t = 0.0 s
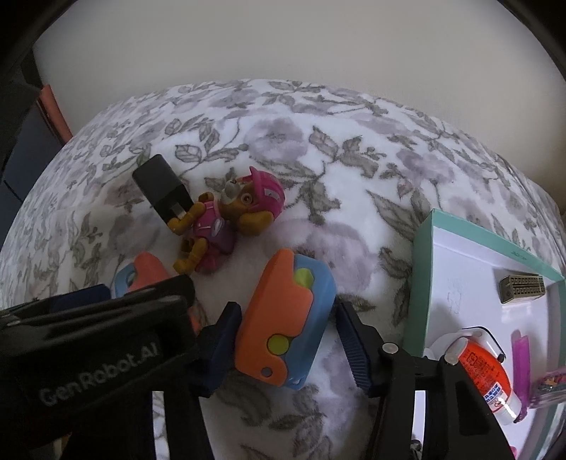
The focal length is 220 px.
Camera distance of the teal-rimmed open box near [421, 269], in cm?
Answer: 11.1 centimetres
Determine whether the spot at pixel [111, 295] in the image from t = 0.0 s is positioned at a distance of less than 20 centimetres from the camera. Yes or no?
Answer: Yes
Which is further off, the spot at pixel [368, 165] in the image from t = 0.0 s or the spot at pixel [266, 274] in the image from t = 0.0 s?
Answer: The spot at pixel [368, 165] in the image from t = 0.0 s
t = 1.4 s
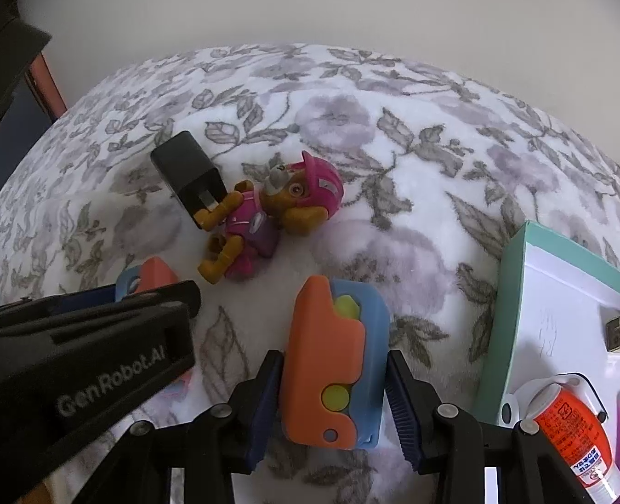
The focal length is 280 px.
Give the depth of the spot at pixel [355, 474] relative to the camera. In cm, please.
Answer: 9.1 centimetres
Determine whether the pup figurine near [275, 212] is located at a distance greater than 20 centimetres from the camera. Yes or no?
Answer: No
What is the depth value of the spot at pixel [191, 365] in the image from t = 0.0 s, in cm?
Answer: 6.4 centimetres
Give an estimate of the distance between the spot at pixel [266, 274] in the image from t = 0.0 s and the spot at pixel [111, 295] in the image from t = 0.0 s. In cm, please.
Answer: 13.0 centimetres
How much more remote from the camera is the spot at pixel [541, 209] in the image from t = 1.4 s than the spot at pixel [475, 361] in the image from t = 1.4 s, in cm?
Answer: 4.0 centimetres
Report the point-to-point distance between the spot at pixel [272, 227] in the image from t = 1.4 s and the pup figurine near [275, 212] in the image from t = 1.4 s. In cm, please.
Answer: 0.8 centimetres
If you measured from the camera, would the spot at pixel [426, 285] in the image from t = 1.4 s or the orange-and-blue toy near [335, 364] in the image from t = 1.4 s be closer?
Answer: The orange-and-blue toy near [335, 364] in the image from t = 1.4 s
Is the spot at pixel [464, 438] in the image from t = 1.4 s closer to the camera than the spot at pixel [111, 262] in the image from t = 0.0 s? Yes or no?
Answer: Yes
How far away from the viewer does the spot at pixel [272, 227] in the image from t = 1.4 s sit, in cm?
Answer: 13.9 centimetres
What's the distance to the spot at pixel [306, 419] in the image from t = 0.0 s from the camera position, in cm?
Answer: 9.3 centimetres
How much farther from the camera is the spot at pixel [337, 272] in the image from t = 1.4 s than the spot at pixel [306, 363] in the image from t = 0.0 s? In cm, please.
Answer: 4.5 centimetres
